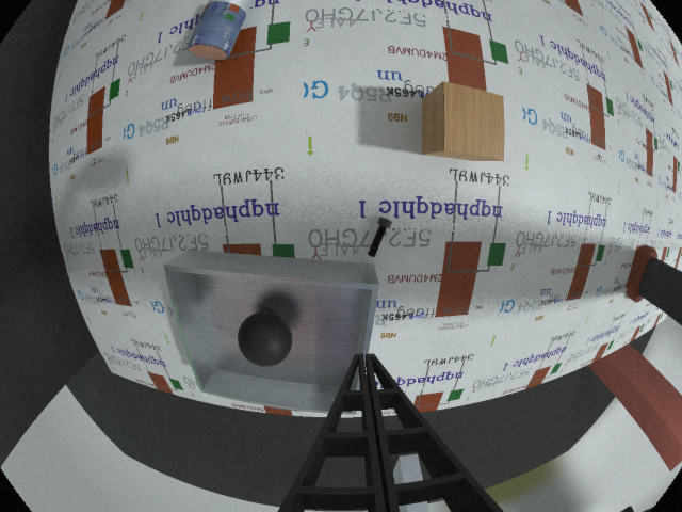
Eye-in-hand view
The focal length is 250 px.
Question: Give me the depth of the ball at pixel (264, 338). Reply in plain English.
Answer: The depth is 159 millimetres.

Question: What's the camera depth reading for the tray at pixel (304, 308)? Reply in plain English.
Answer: Somewhere near 193 millimetres.

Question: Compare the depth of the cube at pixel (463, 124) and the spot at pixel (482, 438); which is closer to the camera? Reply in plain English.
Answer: The cube at pixel (463, 124).

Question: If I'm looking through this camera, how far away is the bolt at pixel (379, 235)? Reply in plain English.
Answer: Its depth is about 168 millimetres.

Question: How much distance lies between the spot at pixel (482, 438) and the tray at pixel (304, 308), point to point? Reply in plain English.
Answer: Looks like 2537 millimetres.

